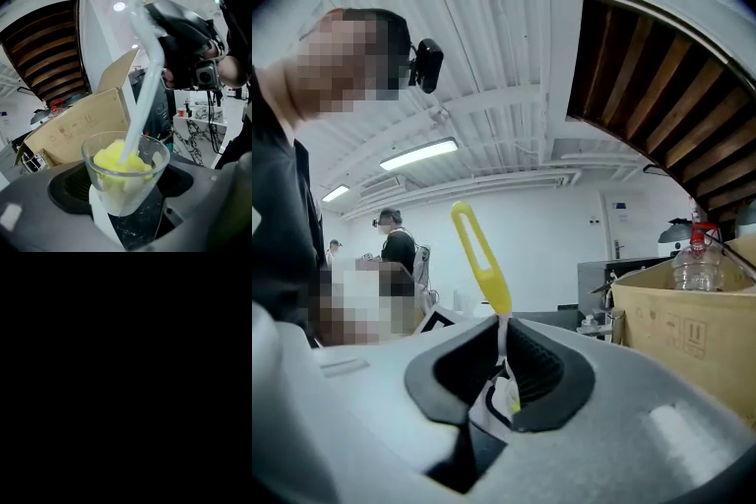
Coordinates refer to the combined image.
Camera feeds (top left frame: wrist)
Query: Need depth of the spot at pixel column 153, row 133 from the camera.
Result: Looks like 0.908 m.
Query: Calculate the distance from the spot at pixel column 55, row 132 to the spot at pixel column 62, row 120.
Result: About 0.063 m apart.
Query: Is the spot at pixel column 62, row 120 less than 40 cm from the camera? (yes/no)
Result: yes
